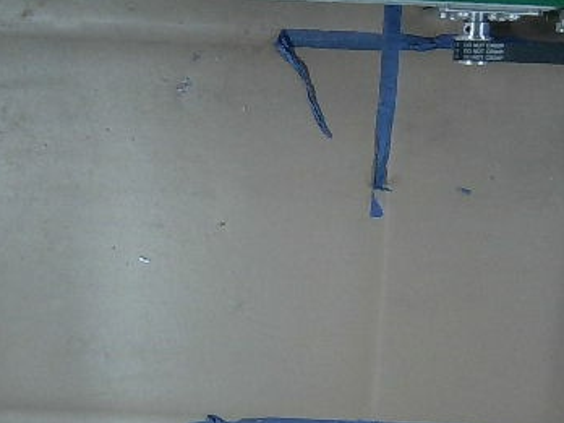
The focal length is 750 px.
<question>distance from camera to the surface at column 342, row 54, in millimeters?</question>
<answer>About 434 millimeters</answer>
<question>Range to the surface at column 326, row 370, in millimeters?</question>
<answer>About 472 millimeters</answer>
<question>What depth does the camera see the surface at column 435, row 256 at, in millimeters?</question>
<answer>About 455 millimeters</answer>
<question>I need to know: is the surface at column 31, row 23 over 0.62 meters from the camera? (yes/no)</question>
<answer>No</answer>
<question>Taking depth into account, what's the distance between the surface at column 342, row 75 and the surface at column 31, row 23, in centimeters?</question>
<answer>About 18.0 centimeters</answer>
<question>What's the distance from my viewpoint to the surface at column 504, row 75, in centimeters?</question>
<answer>About 43.2 centimeters</answer>
